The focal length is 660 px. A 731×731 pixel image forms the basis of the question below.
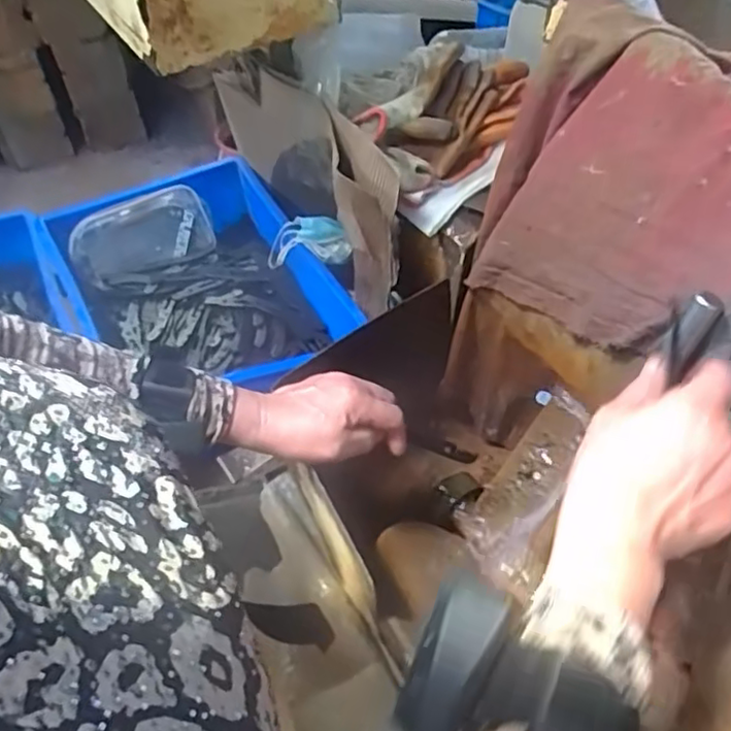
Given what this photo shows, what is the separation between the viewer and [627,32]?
20.31 inches

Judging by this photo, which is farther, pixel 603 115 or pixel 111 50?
pixel 111 50

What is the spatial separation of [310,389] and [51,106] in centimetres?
198.2

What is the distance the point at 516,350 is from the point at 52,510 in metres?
0.486

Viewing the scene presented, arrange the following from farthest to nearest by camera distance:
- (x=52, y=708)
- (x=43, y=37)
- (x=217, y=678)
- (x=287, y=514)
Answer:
(x=43, y=37)
(x=287, y=514)
(x=217, y=678)
(x=52, y=708)

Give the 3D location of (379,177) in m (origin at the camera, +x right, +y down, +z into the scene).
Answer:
(0.014, -0.186, 0.653)

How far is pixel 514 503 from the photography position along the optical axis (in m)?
0.629

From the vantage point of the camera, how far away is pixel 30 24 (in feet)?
6.310

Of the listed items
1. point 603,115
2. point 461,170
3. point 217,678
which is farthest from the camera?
point 461,170

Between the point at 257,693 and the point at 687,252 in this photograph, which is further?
the point at 687,252

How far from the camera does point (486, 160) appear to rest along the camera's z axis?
2.384 feet

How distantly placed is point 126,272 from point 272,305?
0.701ft

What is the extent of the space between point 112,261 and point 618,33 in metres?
0.696

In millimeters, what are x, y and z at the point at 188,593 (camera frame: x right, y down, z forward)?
(-69, 89, 257)

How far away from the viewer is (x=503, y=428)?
0.768 m

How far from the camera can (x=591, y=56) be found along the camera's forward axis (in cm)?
53.3

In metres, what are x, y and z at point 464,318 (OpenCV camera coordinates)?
(0.101, -0.048, 0.669)

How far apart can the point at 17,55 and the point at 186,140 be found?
54.2cm

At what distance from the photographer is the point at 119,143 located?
7.238ft

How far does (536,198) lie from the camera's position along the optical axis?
55.1cm

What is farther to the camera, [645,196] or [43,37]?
[43,37]

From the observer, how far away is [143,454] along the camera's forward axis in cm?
29.7

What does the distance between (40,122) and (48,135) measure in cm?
4.4
